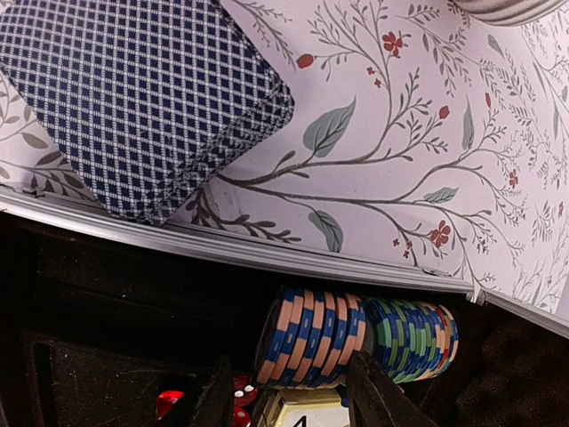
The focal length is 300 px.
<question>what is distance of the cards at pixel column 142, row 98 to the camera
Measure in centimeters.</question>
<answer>8 cm</answer>
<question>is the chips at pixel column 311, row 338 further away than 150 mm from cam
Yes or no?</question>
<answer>no</answer>
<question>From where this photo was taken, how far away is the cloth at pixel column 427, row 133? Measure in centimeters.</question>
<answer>14 cm</answer>
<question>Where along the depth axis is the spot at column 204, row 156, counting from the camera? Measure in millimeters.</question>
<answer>90 mm</answer>
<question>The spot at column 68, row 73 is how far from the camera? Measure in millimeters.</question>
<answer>65 mm</answer>
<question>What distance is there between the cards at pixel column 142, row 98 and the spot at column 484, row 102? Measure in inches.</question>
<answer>7 in</answer>
